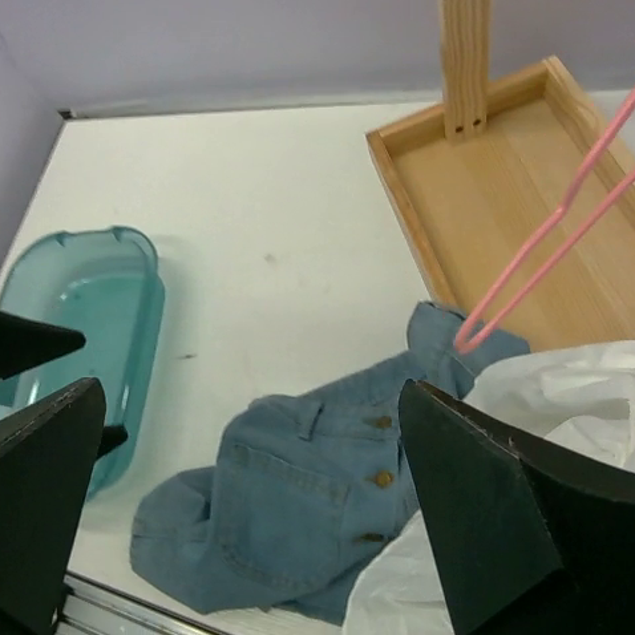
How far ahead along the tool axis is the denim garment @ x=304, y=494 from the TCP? 114 mm
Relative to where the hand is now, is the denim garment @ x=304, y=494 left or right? right
